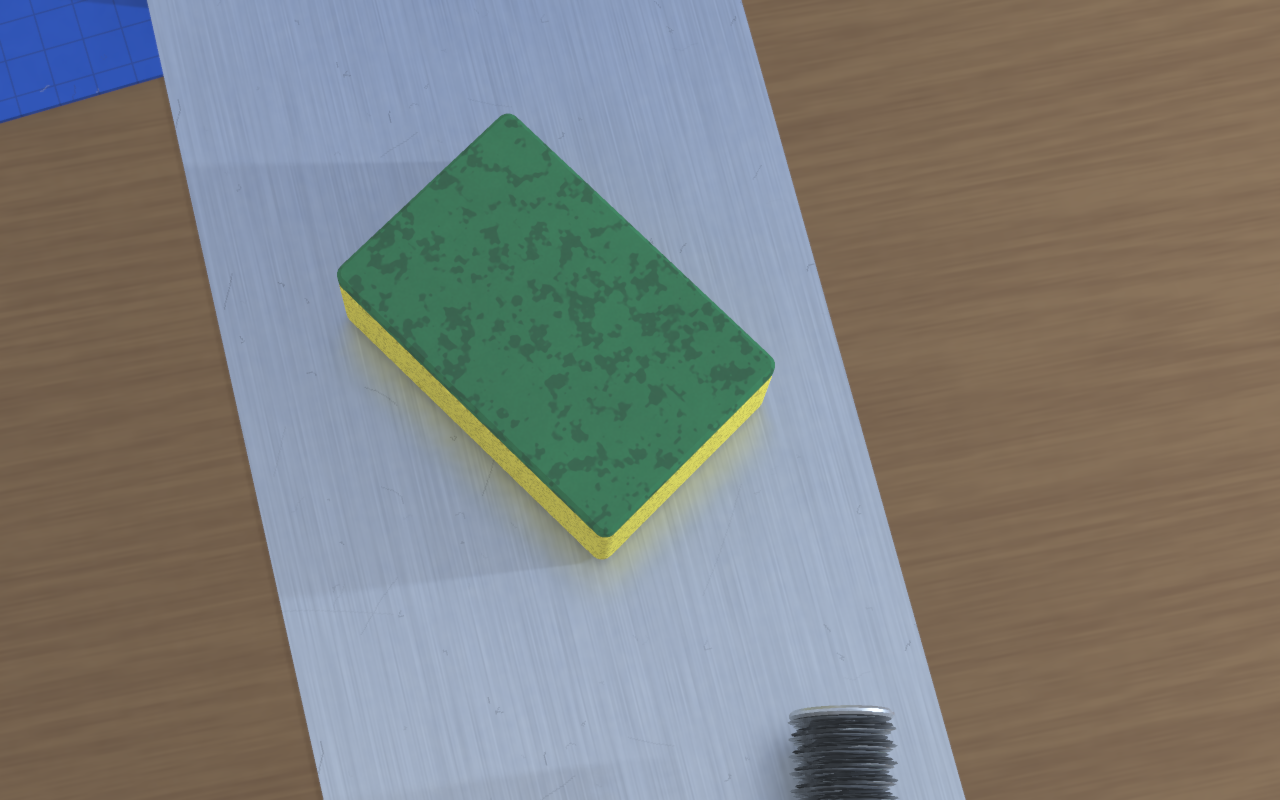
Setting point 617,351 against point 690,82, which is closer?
point 617,351

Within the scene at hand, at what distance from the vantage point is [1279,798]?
871 millimetres

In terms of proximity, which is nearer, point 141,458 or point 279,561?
point 279,561

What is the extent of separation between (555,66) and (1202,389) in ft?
1.127

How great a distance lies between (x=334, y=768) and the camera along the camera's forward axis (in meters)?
0.615

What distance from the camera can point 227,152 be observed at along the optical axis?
0.652 m

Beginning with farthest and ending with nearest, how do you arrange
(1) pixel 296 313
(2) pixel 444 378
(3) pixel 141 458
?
(3) pixel 141 458
(1) pixel 296 313
(2) pixel 444 378

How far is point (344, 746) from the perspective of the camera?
0.616 meters

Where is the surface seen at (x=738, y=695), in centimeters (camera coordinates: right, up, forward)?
(2.4, -7.3, 62.3)

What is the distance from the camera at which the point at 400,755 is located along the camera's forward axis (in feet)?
2.021

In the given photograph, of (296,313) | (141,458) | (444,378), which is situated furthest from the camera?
(141,458)

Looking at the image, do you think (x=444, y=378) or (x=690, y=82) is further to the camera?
(x=690, y=82)

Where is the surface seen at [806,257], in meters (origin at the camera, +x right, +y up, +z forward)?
(0.043, 0.037, 0.652)

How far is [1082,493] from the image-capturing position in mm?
895

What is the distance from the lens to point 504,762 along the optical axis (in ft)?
2.023

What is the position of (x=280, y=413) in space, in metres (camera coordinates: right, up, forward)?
(-0.091, -0.003, 0.636)

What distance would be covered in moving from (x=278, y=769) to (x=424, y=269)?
30.4 cm

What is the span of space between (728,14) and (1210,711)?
1.137 feet

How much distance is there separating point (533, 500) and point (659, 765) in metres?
0.074

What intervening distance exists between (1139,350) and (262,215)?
1.256 ft

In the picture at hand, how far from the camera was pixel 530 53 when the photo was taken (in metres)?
0.662

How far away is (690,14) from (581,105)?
0.039 meters

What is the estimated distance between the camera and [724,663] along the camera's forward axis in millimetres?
625
